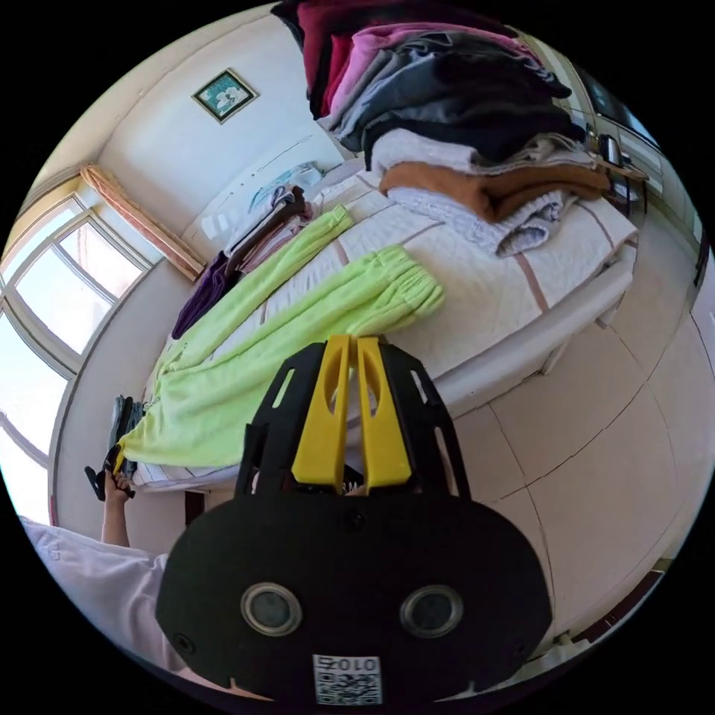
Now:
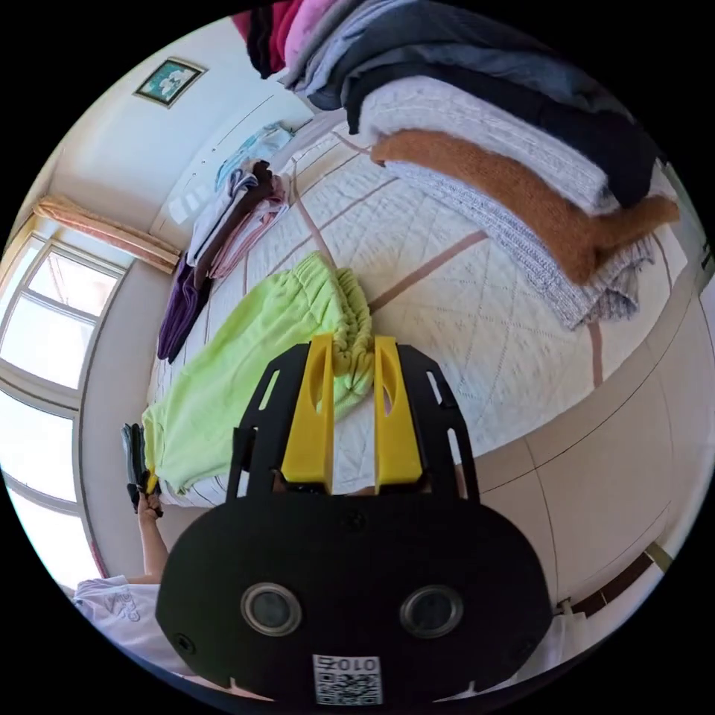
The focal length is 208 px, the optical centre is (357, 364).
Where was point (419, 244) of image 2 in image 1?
[400, 233]
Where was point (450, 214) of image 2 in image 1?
[422, 217]
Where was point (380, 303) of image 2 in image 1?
hidden
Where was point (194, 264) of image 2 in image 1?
[230, 255]
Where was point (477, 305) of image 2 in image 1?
[432, 254]
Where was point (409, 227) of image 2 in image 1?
[396, 226]
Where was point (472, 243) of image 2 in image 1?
[433, 227]
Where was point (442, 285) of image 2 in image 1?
[410, 249]
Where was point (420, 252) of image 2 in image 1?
[400, 236]
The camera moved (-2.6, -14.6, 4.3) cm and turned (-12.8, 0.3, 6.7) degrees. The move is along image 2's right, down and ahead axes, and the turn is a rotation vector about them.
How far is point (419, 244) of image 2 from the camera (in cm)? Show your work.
Match in image 1: (400, 233)
Lens distortion: too large to triangulate
Estimated depth ≈ 19.0 cm
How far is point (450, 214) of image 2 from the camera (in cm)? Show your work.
Match in image 1: (422, 217)
Lens distortion: too large to triangulate
Estimated depth ≈ 18.0 cm
